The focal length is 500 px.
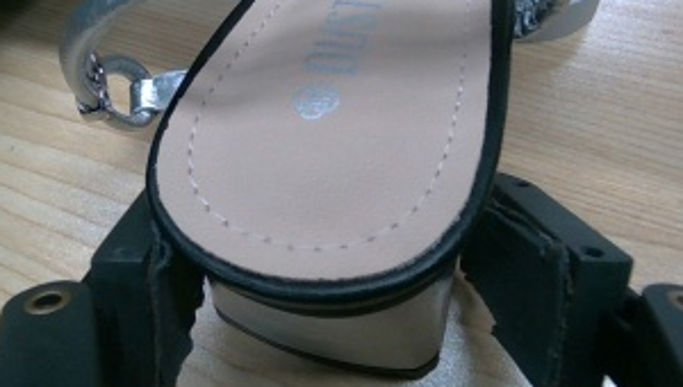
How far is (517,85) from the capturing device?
14.3 centimetres

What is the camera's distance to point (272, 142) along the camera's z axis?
0.065m

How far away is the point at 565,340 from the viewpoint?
0.069 m

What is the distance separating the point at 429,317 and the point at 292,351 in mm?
39

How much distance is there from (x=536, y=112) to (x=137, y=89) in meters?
0.107

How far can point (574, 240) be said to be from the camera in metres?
0.070

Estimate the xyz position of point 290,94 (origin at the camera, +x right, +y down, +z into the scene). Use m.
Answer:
(-0.007, -0.014, 0.070)

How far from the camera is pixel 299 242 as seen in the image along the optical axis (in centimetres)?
5.7

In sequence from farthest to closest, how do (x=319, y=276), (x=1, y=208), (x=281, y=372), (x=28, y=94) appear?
(x=28, y=94) → (x=1, y=208) → (x=281, y=372) → (x=319, y=276)

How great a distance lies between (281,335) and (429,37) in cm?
6.3

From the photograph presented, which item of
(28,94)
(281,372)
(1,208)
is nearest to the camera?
(281,372)

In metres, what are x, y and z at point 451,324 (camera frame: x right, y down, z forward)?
(0.024, 0.028, 0.111)

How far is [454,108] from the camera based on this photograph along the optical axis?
2.88 inches

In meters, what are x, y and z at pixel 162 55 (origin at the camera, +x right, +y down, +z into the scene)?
(-0.060, -0.046, 0.160)

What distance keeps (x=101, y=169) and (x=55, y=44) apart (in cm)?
6.5

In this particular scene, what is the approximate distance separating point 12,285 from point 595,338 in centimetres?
12.9

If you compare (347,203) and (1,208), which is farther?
(1,208)

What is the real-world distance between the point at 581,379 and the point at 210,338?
7.5 cm

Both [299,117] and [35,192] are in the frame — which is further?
[35,192]

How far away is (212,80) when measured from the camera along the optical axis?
72 millimetres

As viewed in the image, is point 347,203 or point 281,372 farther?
point 281,372

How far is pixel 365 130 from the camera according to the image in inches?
2.65

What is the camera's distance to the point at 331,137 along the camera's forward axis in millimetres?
67
